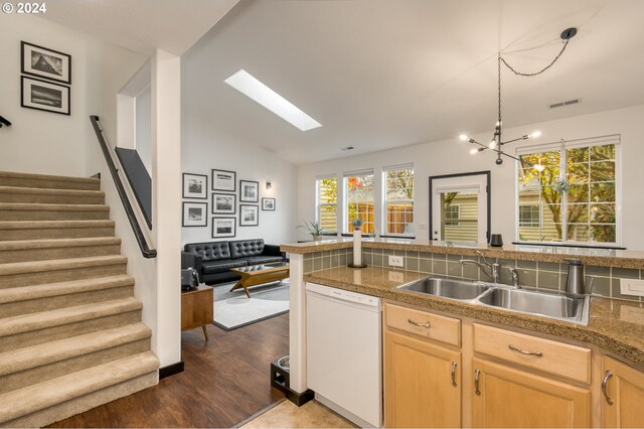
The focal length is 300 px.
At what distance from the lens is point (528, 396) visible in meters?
1.25

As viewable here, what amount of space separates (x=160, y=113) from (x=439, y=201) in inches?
190

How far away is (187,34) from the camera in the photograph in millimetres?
2266

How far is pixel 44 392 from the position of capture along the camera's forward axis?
190 cm

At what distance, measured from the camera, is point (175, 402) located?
211cm

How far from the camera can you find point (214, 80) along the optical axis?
5.11m

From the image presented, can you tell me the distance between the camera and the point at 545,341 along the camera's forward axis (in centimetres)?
121

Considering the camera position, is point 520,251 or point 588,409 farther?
point 520,251

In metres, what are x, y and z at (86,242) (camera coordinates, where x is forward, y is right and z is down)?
(2.85, -2.24, 0.26)

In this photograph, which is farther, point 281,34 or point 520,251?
point 281,34

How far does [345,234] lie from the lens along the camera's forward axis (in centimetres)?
721

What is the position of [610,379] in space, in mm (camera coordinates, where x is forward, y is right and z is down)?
(1081, 1038, 592)

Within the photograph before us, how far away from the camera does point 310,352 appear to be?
81.1 inches

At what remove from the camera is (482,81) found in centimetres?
388

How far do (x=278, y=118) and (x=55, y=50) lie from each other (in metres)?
3.51

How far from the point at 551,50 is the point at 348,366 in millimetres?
3813

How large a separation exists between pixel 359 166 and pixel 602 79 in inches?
166

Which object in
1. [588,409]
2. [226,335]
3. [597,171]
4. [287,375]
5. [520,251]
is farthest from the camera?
[597,171]

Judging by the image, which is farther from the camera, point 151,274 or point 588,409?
point 151,274

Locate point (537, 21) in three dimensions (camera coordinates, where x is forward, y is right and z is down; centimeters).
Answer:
(289, 208, -185)

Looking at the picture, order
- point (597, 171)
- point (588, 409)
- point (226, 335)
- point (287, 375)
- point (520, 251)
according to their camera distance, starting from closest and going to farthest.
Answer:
point (588, 409)
point (520, 251)
point (287, 375)
point (226, 335)
point (597, 171)

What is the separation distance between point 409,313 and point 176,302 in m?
1.90

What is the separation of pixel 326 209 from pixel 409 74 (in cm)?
430
